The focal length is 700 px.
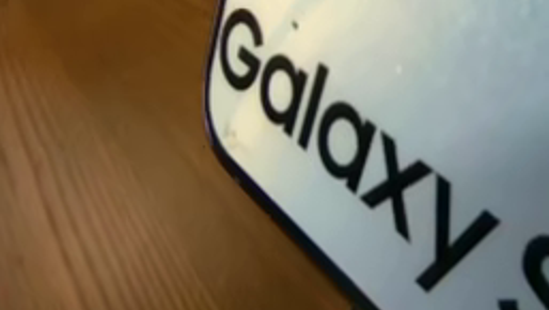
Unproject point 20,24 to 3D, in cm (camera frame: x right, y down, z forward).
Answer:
(-23.4, -12.4, 69.9)

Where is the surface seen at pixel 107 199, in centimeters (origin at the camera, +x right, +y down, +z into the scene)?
(-11.2, 3.0, 51.5)

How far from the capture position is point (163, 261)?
456mm

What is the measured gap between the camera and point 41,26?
0.673 metres

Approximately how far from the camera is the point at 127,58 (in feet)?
1.863

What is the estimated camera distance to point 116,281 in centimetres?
47.6

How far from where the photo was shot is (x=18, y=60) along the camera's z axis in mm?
673

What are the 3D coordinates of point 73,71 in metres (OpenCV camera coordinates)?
(-0.162, -0.070, 0.609)

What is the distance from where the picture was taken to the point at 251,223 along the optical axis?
421 mm

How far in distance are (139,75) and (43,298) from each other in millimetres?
170

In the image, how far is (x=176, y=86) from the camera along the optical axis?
1.693 feet

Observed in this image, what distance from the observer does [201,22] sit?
20.72 inches

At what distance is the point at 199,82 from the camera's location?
0.500 metres
